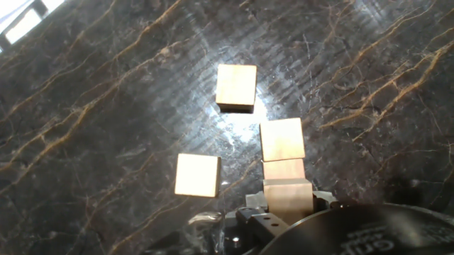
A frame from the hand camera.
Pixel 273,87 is 0 millimetres above the tabletop.
